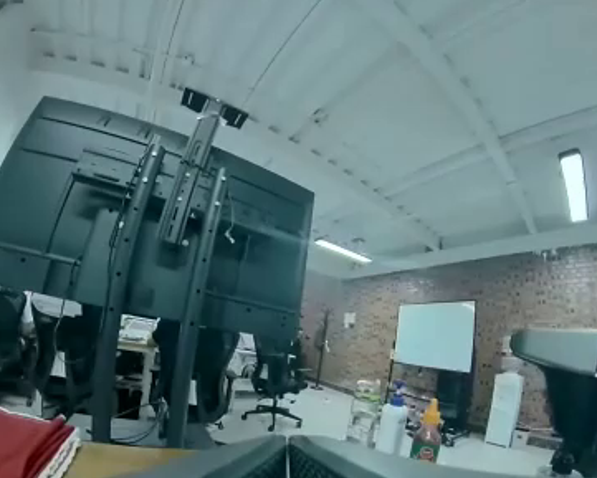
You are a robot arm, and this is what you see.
**Question:** which one is more distant the point at (467, 429) or the point at (386, 258)
Reply in plain English.
**Answer:** Of the point at (467, 429) and the point at (386, 258), the one sitting further away is the point at (386, 258).

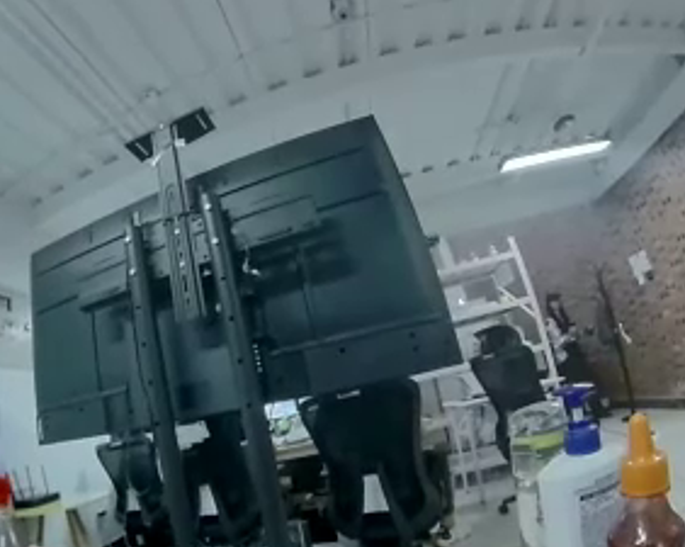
**Question:** which one is more distant the point at (161, 528) or the point at (297, 472)
Reply in plain English.
**Answer:** Of the point at (161, 528) and the point at (297, 472), the one sitting further away is the point at (297, 472).

